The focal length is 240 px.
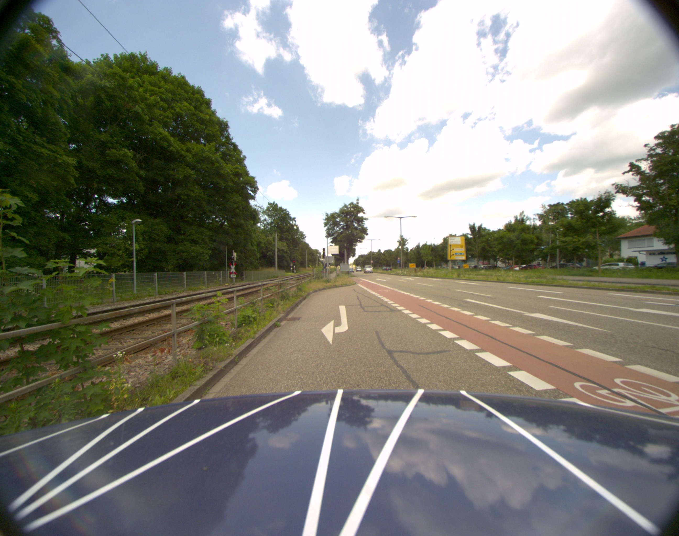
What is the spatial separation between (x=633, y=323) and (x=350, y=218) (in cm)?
3540

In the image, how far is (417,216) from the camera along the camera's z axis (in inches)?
1635

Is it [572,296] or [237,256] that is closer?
[572,296]

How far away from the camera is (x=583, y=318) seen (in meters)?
6.79

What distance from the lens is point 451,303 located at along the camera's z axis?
9.78 metres

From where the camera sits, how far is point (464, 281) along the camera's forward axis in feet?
67.8

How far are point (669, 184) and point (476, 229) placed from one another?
69.1 ft

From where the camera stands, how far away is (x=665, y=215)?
926 inches

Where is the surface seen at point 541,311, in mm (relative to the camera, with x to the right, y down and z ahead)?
(6623, 1347, 7860)

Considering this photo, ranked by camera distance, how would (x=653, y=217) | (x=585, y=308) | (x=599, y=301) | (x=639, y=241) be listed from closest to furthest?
(x=585, y=308)
(x=599, y=301)
(x=653, y=217)
(x=639, y=241)

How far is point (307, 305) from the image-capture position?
11.0 meters

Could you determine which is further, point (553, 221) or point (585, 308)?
point (553, 221)

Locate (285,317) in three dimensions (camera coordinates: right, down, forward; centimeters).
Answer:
(-181, 154, 779)

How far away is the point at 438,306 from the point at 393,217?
3406 centimetres

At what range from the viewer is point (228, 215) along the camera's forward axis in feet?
76.7

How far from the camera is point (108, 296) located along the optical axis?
1078 cm

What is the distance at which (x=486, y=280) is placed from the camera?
19.2 metres

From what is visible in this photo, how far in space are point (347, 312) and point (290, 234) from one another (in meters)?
57.6

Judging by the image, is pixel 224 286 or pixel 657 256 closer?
pixel 224 286

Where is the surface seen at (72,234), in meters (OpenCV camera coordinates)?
(-16.19, -2.15, 14.38)

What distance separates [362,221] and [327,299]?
30525 millimetres

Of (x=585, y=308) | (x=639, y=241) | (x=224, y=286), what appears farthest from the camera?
(x=639, y=241)

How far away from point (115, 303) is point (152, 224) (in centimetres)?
876
